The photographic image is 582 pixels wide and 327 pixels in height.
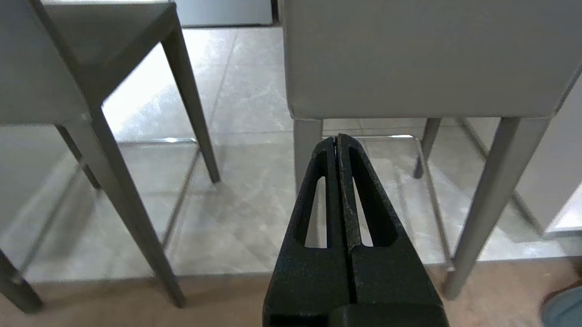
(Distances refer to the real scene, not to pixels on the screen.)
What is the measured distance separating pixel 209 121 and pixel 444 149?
2.977 ft

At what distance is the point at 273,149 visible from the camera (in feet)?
4.019

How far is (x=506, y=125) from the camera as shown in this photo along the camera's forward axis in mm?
484

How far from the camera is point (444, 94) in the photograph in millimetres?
425

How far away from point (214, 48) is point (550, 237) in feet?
5.634

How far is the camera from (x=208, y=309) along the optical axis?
0.810 metres

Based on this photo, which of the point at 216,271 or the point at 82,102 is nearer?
the point at 82,102

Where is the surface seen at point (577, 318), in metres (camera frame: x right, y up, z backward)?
(0.602, -0.326, -0.676)

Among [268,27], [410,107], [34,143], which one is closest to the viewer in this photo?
[410,107]

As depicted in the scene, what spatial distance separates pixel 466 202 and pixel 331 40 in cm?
83.1

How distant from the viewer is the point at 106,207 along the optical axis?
105.7 cm

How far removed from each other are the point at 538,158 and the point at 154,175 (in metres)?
1.127

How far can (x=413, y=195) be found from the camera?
103.2cm

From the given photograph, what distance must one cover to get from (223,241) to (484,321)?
0.672 meters

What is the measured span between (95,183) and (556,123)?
130.5 cm

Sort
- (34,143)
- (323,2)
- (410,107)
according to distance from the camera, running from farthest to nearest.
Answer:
(34,143)
(410,107)
(323,2)

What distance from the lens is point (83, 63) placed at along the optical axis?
0.515 meters

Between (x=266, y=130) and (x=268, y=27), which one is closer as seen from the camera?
(x=266, y=130)

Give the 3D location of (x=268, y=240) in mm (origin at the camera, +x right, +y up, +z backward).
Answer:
(-62, -213, -940)

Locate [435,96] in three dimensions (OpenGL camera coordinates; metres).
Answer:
(0.188, 0.087, -0.427)

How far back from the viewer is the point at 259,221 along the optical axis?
3.251 feet

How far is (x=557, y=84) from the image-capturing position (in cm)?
40.5
